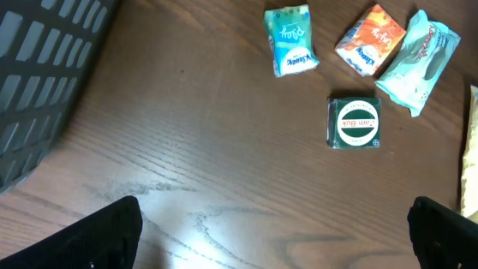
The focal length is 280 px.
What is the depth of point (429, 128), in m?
0.390
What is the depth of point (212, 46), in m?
0.330
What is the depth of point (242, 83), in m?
0.339
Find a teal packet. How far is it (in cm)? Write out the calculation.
Position in the image: (409, 80)
Opposite edges: (395, 102), (439, 23)
Span in the image = √((439 − 395)² + (102 − 23)²) = 90 px
Real span ≈ 11.1 cm
Depth = focal length × real span / span in the image = 280 × 11.1 / 90 = 34.5 cm
